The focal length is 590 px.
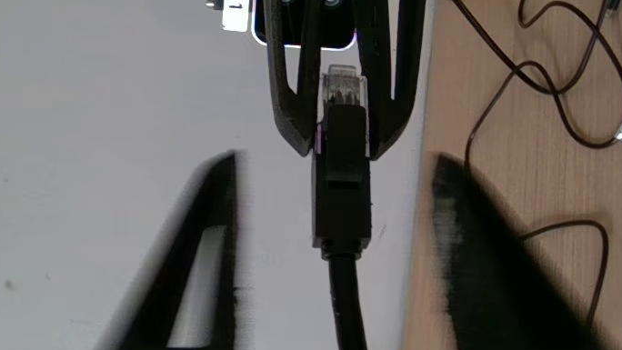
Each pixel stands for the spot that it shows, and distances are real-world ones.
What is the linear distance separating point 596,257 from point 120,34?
38.7 centimetres

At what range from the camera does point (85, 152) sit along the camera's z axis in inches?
17.62

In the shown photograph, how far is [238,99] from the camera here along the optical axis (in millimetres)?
512

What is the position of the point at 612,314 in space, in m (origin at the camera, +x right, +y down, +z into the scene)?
(0.181, 0.084, 0.362)

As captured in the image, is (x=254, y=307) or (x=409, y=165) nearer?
(x=254, y=307)

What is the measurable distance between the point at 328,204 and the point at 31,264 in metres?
0.363

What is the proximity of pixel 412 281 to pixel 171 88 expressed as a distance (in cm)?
27.2

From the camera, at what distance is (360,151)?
123 mm

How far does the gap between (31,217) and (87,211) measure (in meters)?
0.039

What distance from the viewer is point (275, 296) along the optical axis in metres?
0.489

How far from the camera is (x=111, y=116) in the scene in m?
0.462

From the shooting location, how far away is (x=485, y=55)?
1.762ft

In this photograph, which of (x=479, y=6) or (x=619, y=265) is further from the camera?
(x=479, y=6)

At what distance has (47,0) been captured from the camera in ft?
1.511

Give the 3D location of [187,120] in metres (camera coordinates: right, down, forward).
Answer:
(-0.102, -0.045, 0.488)

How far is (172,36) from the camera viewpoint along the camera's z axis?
49.8cm
